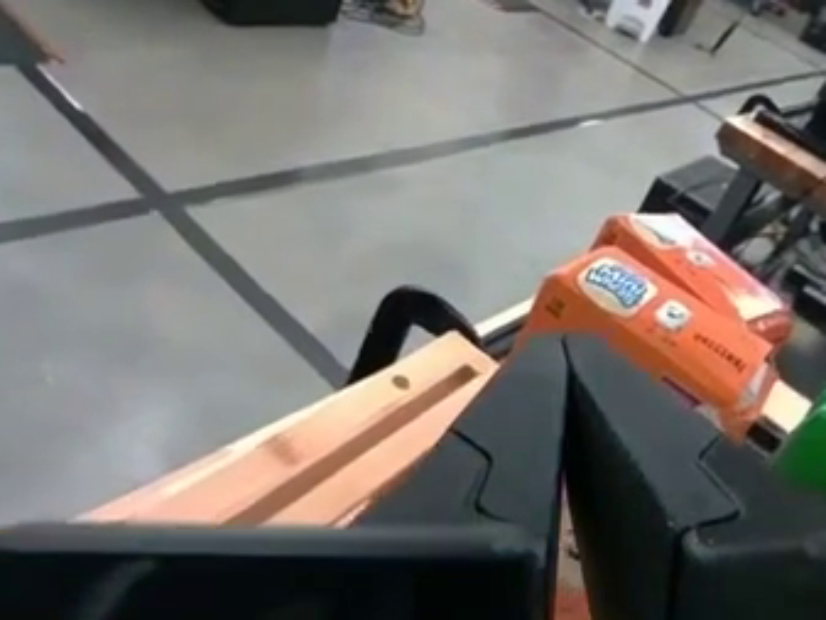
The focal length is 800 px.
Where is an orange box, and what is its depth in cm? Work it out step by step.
Position in the image: (667, 246)
Edge pixels: (610, 217), (789, 313)
Apparent span = √((789 − 610)² + (313 − 217)²) = 203 px
Real span ≈ 7.6 cm
Depth = focal length × real span ÷ apparent span = 800 × 7.6 ÷ 203 = 30.0 cm
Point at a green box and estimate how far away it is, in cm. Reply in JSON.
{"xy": [824, 447], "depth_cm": 26.5}
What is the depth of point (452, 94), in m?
3.500
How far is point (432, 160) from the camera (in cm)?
290.9
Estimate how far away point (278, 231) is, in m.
2.214
